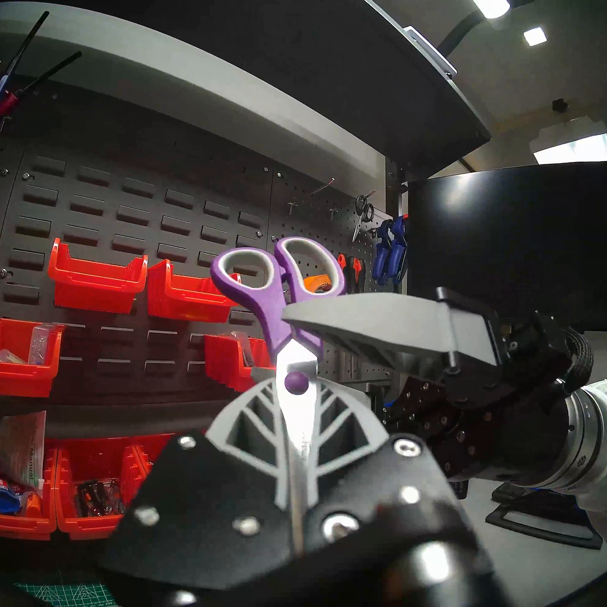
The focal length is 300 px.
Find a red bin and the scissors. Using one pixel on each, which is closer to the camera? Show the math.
Red bin: at (85, 285), depth ≈ 29.9 cm
Scissors: at (295, 351), depth ≈ 12.6 cm
Compare the depths: 12.6 < 29.9
Closer to the camera: scissors
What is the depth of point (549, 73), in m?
0.738
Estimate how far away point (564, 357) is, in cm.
10.1
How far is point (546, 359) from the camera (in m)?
0.103
